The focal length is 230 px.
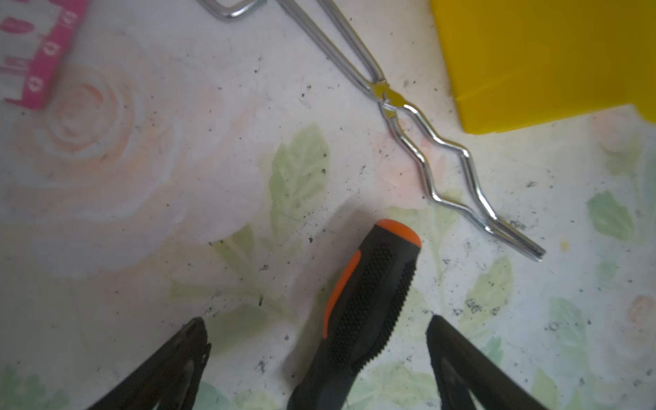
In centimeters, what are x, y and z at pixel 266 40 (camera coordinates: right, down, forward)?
(-3.0, -7.3, 10.8)

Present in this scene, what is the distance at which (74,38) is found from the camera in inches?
3.47

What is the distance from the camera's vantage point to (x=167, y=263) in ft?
0.337

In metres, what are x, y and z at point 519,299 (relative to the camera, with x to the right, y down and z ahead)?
(0.123, 0.057, 0.157)

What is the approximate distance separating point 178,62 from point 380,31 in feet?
0.327

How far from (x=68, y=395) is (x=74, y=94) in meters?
0.118

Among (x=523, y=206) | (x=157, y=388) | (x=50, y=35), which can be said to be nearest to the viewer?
(x=157, y=388)

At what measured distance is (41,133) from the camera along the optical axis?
0.288 feet

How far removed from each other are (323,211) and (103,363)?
0.375 feet

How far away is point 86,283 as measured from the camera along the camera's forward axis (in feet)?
0.312

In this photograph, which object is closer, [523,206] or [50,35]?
[50,35]

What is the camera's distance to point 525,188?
154 mm

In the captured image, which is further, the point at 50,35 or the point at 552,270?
the point at 552,270

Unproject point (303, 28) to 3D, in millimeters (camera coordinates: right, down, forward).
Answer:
(-12, -80, 111)

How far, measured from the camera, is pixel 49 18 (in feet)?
0.279

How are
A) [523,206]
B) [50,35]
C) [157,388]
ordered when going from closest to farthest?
[157,388]
[50,35]
[523,206]

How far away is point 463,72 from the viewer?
12.3 cm

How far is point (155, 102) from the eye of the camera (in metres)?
0.097

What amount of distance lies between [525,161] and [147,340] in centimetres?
22.6

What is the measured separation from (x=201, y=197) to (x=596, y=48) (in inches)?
5.93

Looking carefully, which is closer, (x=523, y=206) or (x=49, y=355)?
(x=49, y=355)

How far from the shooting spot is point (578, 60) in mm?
80

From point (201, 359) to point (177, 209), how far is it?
58mm
